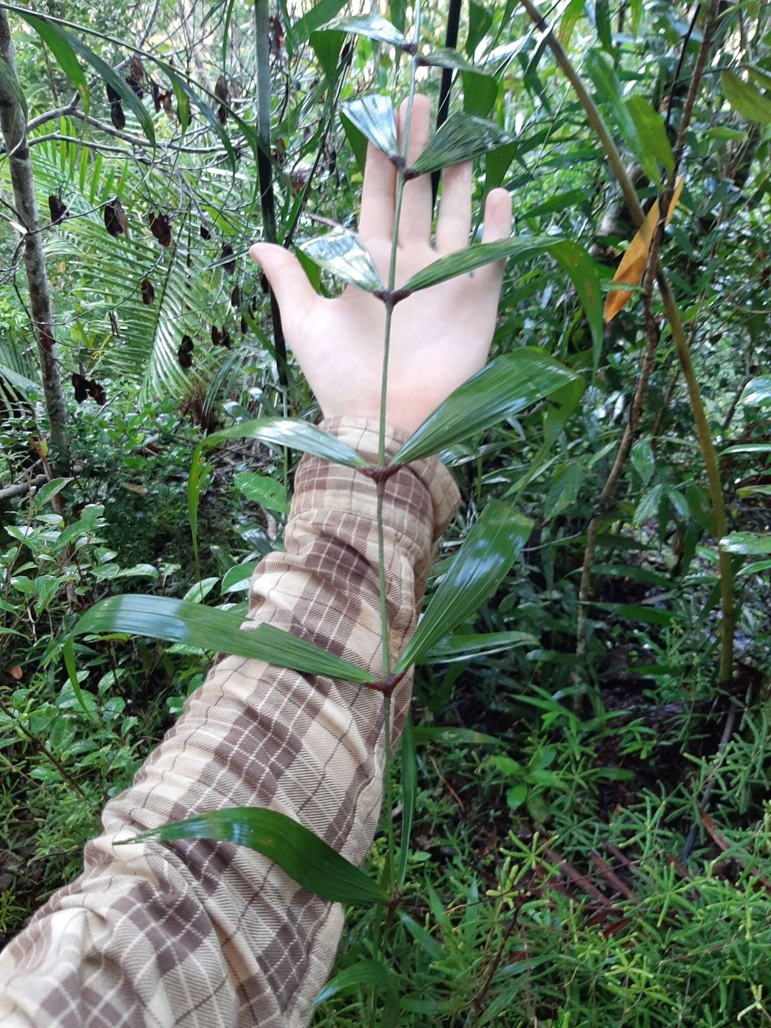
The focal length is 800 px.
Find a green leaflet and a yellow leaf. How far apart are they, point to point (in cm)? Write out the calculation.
Green leaflet: pixel (212, 633), depth ~ 42.1 cm
Yellow leaf: pixel (637, 256), depth ~ 60.4 cm
Gap in the image plane ~ 38.3 cm
Depth gap = 60.4 - 42.1 = 18.3 cm
Straight-line distance = sqrt(gap in the image plane**2 + depth gap**2) = sqrt(38.3**2 + 18.3**2) = 42.4 cm
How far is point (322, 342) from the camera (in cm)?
57.7
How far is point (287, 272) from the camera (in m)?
0.584
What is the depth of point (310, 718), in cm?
48.0
